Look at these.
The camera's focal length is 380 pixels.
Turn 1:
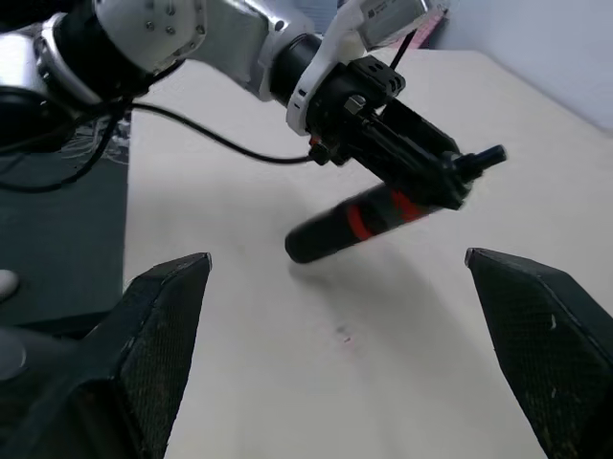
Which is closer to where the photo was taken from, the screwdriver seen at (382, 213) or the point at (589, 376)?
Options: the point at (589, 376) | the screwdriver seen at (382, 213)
the point at (589, 376)
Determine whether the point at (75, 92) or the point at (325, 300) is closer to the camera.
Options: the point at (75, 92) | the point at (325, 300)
the point at (75, 92)
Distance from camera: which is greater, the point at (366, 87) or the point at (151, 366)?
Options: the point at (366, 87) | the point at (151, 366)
the point at (366, 87)
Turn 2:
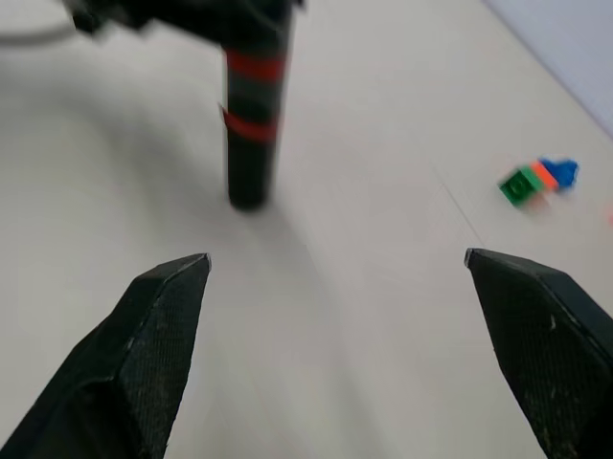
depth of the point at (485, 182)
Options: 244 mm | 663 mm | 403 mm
403 mm
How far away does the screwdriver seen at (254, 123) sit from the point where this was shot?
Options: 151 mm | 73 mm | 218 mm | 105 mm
218 mm
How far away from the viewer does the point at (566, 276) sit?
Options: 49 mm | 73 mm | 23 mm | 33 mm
73 mm
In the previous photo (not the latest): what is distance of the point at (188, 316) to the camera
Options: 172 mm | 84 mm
84 mm
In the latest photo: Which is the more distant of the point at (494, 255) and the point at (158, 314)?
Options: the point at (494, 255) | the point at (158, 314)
the point at (494, 255)
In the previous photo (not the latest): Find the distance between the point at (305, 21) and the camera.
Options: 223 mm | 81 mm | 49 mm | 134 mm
223 mm
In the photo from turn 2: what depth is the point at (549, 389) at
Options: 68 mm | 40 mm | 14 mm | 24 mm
68 mm
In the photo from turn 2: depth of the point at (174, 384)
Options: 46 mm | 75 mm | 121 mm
75 mm
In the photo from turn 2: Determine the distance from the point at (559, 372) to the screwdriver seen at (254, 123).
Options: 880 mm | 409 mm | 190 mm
190 mm
